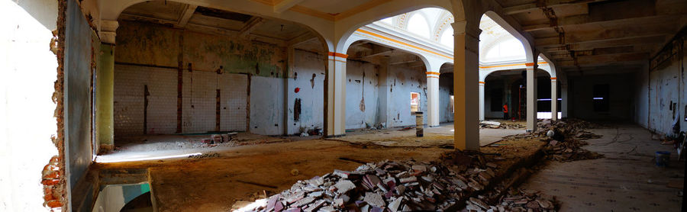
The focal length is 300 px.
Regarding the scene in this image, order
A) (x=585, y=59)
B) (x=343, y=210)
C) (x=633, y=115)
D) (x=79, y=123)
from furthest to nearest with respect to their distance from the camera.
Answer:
(x=633, y=115) → (x=585, y=59) → (x=79, y=123) → (x=343, y=210)

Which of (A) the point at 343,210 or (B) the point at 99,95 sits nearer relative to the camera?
(A) the point at 343,210

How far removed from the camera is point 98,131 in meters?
6.28

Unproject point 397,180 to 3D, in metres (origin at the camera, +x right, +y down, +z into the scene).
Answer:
(0.69, 0.95, 3.85)

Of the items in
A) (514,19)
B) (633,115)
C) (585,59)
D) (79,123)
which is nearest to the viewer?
(79,123)

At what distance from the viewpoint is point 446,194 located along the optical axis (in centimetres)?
381

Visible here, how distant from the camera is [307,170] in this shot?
485cm

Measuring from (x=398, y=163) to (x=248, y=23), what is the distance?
23.7 ft

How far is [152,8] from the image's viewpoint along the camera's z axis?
27.0 ft

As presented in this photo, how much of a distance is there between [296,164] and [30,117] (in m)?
3.48

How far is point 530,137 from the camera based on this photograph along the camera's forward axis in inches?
378

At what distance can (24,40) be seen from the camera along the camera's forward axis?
2.43 metres

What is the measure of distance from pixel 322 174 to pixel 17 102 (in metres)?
3.34

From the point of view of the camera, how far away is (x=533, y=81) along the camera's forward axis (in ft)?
36.4

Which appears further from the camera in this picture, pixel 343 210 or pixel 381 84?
pixel 381 84

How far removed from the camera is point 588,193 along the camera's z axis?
4598 millimetres

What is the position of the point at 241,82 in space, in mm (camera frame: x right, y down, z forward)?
(-3740, -854, 11023)

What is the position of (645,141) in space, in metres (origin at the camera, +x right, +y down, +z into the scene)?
(9.19, 1.08, 9.14)

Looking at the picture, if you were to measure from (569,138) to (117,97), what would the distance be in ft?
47.1

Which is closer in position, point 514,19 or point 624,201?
point 624,201

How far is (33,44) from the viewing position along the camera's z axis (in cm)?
247

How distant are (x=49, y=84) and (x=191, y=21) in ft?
24.9

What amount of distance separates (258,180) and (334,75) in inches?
230
